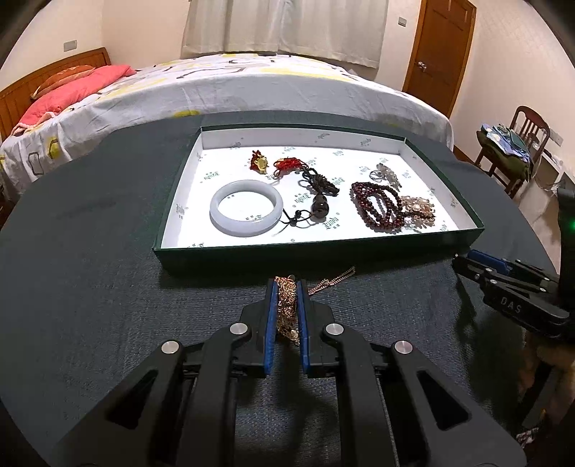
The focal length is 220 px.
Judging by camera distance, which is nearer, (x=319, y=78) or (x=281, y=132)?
(x=281, y=132)

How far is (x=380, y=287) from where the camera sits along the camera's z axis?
166mm

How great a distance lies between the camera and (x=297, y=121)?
1.402ft

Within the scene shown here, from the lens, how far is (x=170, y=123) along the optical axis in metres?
0.407

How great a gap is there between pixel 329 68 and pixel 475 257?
3.529ft

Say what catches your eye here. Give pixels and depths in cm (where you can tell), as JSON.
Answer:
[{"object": "bunched gold chain", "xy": [286, 305]}, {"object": "white bangle", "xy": [246, 207]}, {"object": "table", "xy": [90, 287]}, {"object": "tray", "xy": [323, 257], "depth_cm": 16.1}, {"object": "dark corded pendant", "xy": [318, 207], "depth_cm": 20.3}, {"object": "red-and-gold charm", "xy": [260, 162], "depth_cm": 24.8}]

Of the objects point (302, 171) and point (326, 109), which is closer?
point (302, 171)

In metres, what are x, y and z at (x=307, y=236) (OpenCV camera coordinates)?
(0.017, 0.004, 0.194)

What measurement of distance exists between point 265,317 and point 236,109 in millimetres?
530

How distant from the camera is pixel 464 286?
16.9 centimetres

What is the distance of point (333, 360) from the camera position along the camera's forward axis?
63 millimetres

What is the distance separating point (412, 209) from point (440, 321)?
129 mm

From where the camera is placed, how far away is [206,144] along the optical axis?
0.280m

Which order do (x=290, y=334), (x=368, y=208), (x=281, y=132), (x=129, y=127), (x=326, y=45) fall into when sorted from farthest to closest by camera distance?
(x=326, y=45), (x=129, y=127), (x=281, y=132), (x=368, y=208), (x=290, y=334)

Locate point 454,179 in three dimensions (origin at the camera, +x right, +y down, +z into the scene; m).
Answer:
(0.315, -0.100, 0.323)

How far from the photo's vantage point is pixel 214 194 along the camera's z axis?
0.220 meters

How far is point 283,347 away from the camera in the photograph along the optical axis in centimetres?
13.0
